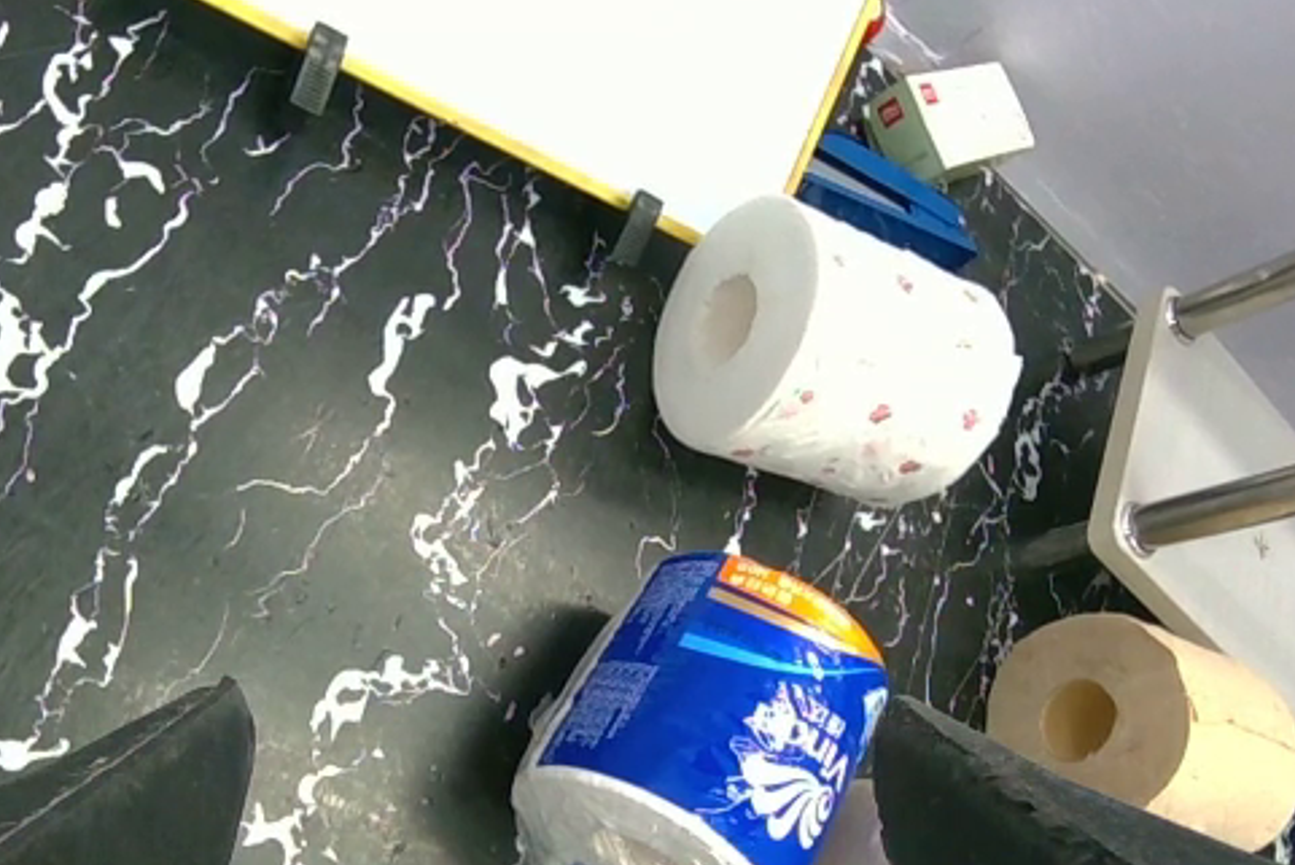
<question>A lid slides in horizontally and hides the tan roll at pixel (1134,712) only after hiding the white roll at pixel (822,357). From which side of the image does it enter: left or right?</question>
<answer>left</answer>
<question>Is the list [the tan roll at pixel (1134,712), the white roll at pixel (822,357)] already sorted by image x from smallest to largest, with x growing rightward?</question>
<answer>no</answer>
